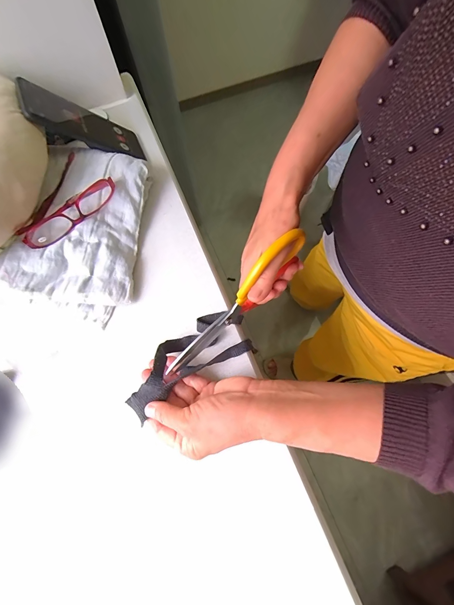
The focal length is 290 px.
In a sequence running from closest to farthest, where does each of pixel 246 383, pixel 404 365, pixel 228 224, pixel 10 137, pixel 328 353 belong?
pixel 246 383
pixel 10 137
pixel 404 365
pixel 328 353
pixel 228 224

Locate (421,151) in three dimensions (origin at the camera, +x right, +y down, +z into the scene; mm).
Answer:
(147, -114, 217)

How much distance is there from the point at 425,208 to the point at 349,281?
0.230 m

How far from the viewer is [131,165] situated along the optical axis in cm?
39.8

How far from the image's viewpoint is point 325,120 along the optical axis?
0.286 meters

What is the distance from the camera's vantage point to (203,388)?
31.6cm

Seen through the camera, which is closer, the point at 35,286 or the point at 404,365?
the point at 35,286

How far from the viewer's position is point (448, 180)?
202 millimetres

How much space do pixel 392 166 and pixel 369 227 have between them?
6.2 centimetres

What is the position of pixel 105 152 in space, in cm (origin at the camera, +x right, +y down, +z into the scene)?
(-17.2, -21.3, 40.7)

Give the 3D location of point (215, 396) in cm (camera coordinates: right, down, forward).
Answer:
(-1.1, 8.6, 26.4)

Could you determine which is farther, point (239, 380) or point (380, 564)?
point (380, 564)

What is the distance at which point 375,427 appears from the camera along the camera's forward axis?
0.229 metres

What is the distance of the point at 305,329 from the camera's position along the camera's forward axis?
56.42 inches

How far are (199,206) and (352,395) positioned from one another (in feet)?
4.515

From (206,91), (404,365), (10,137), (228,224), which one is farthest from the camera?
(206,91)

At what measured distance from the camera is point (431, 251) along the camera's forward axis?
21.6cm

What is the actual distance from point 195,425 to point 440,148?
286mm

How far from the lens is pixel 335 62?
0.288 m

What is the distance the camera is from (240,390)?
0.265m

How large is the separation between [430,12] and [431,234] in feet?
0.447

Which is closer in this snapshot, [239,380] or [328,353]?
[239,380]

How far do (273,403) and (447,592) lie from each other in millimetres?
1123
